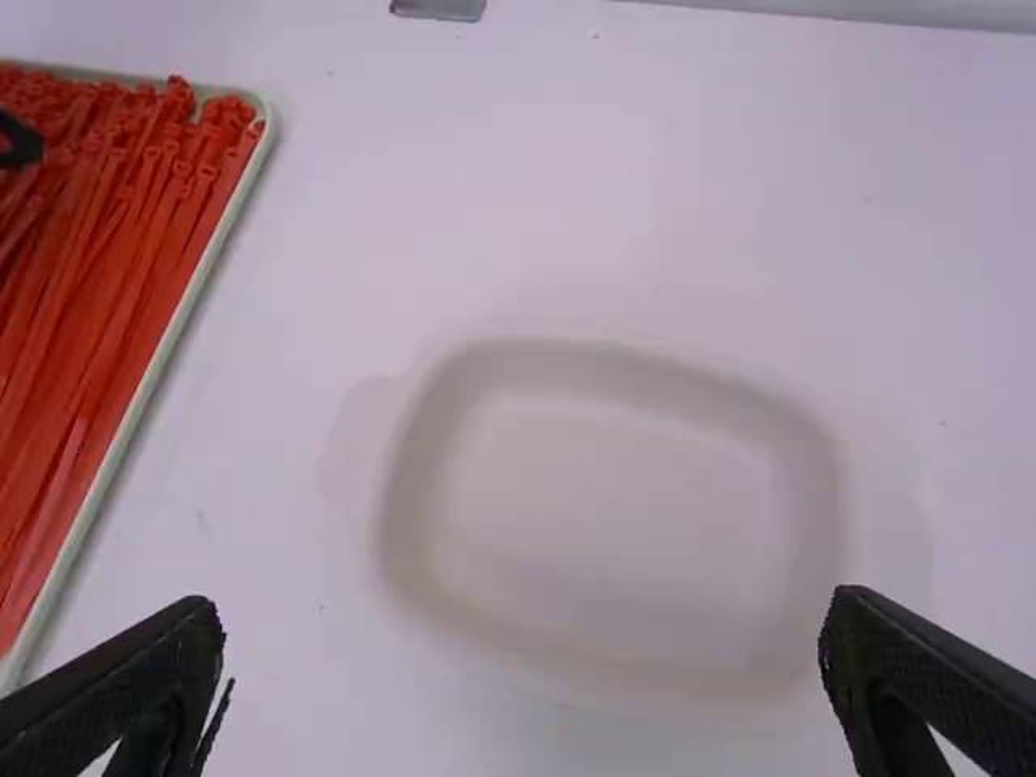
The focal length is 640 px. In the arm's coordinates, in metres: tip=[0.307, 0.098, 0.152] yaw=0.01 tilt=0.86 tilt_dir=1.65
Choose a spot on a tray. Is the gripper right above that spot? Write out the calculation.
Tray: pixel (34, 632)
Going straight down, the gripper lands at: (559, 654)
Error right in the image ≈ -0.236 m
Error up in the image ≈ 0.009 m
Image right, in the arm's axes = (cos(yaw), sin(yaw)) = (cos(0.01), sin(0.01)) = (1.000, 0.010)
Image up, in the arm's axes = (-sin(yaw), cos(yaw)) = (-0.010, 1.000)
Move = error right * image right + error up * image up = -0.236 * (1.000, 0.010) + 0.009 * (-0.010, 1.000) = (-0.236, 0.007) m
Goal = tip + move = (0.307, 0.098) + (-0.236, 0.007) = (0.071, 0.105) m
Length of the move = sqrt((-0.236)^2 + 0.007^2) = 0.236 m
Lined up (within 0.02 m)? 0.236 >= 0.02, so no
